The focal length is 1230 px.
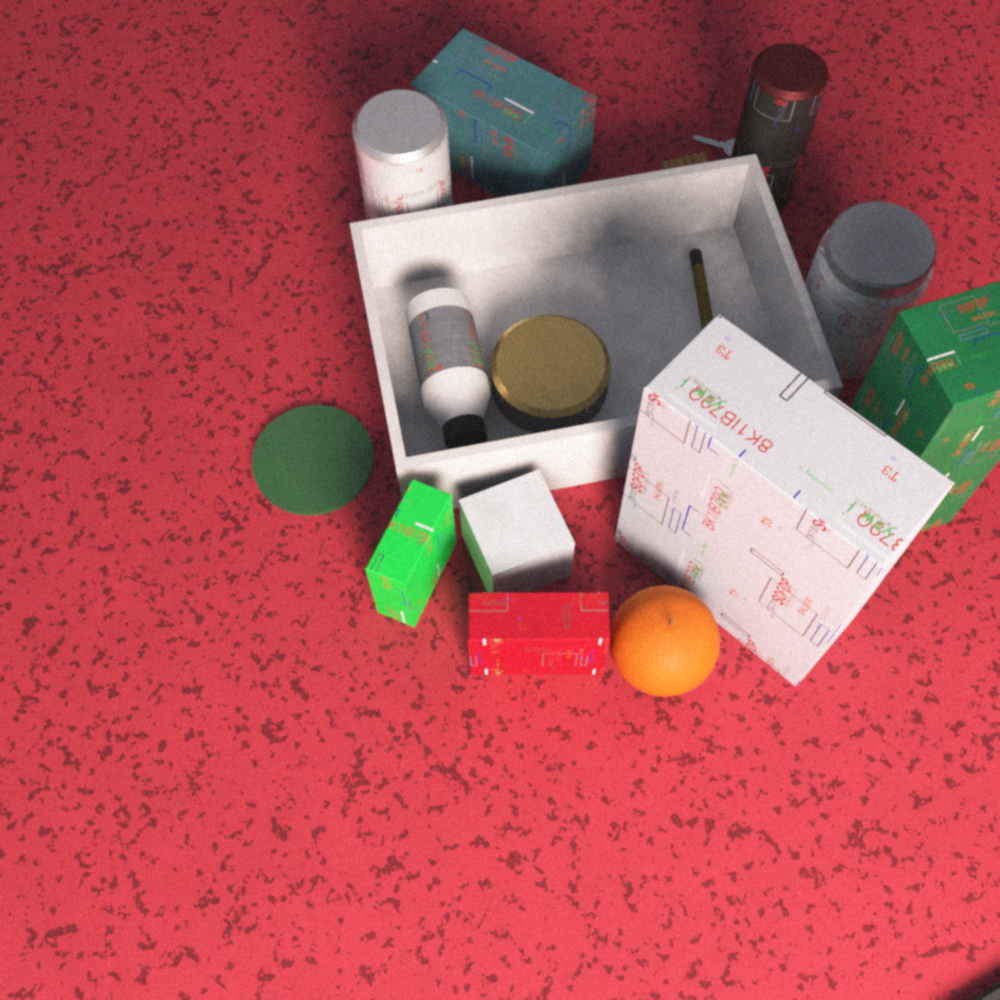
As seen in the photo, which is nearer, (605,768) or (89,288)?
(605,768)

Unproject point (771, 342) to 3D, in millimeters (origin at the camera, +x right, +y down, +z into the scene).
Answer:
(202, -117, 915)

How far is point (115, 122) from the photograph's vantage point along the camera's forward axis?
39.93 inches

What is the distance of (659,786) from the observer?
78.0 centimetres

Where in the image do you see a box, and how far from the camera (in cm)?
(508, 118), 91.3 cm

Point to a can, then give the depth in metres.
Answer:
[549,373], 0.865 metres

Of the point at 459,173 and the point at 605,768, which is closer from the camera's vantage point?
the point at 605,768

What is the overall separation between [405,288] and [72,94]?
347 millimetres

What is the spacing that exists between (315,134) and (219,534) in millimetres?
359

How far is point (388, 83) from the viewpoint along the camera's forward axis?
40.53 inches

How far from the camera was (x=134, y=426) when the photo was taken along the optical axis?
893mm

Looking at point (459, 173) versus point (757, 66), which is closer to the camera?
point (757, 66)

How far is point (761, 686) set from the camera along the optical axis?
0.807m

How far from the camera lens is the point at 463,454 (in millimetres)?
797

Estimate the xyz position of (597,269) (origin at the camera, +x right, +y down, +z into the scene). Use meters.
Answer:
(0.075, -0.177, 0.944)

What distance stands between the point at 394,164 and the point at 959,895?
1.955ft

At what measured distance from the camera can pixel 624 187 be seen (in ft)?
2.924

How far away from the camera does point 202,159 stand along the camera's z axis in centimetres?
99.7

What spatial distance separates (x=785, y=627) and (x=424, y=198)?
1.297 feet
